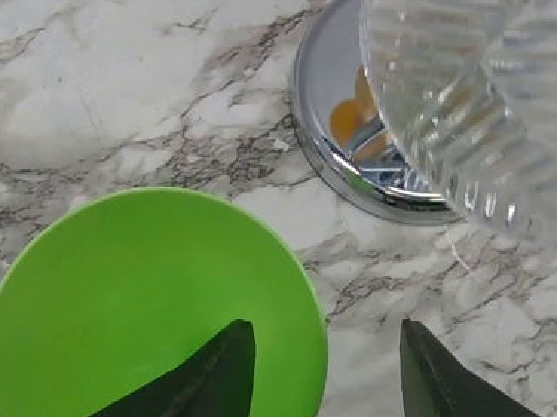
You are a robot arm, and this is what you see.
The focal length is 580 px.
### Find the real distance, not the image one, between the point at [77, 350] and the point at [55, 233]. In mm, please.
I'd say 35 millimeters.

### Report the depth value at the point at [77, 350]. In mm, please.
I'd estimate 165 millimeters.

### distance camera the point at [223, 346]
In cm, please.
The camera is 12.3 centimeters from the point at [223, 346].

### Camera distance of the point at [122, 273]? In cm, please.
Around 17.0 centimeters.

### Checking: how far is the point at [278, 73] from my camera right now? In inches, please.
The depth is 13.6 inches.

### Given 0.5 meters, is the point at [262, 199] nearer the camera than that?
yes

